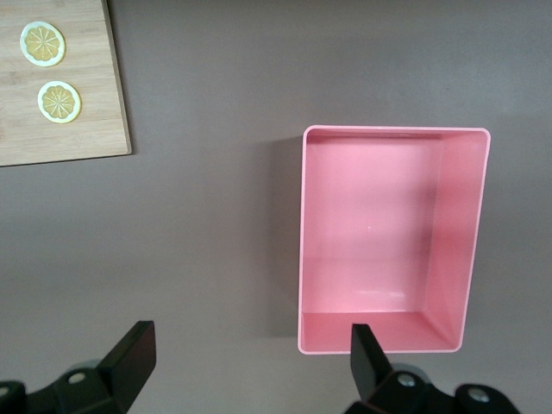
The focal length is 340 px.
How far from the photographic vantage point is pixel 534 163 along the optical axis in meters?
0.53

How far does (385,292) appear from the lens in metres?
0.57

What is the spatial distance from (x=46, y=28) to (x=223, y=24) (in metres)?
0.24

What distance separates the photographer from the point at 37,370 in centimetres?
58.2

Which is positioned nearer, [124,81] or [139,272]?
[124,81]

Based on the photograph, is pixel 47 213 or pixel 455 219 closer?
pixel 455 219

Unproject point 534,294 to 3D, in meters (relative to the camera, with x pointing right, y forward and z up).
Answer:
(0.448, 0.579, -0.151)

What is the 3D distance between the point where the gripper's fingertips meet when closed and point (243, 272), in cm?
39.8

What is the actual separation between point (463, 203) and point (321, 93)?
10.33 inches

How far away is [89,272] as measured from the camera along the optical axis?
54.8 cm

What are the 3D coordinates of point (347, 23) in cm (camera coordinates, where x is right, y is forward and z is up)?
(10.1, 48.4, 27.0)

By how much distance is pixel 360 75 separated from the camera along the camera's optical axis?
0.50m

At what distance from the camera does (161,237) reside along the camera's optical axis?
21.28 inches

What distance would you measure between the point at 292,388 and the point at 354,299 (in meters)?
0.20

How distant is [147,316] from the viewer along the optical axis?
22.33 inches

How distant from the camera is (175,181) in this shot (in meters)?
0.52

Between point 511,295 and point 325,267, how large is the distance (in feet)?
1.10

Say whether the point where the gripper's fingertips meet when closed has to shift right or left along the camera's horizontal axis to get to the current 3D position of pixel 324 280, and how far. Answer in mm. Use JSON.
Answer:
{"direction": "right", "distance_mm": 89}

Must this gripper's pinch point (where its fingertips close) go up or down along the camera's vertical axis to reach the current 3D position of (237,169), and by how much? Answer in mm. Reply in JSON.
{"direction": "up", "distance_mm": 121}

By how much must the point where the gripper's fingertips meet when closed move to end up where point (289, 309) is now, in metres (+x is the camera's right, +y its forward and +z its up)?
(0.030, 0.408, -0.113)

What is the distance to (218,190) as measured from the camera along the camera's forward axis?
528mm

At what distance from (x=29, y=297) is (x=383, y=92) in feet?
2.17

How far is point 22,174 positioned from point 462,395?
0.62 metres

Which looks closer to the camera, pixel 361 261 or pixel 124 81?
pixel 124 81

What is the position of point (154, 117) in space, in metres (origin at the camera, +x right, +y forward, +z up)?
(-0.186, 0.503, 0.137)
